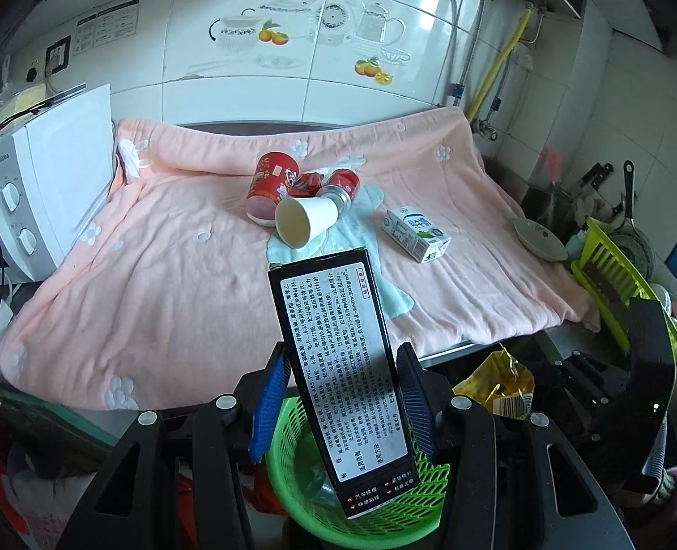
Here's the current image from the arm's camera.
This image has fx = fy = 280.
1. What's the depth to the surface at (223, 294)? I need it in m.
Approximately 0.318 m.
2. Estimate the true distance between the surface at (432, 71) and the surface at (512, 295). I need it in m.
Approximately 0.565 m.
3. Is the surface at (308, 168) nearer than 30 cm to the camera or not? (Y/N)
N.
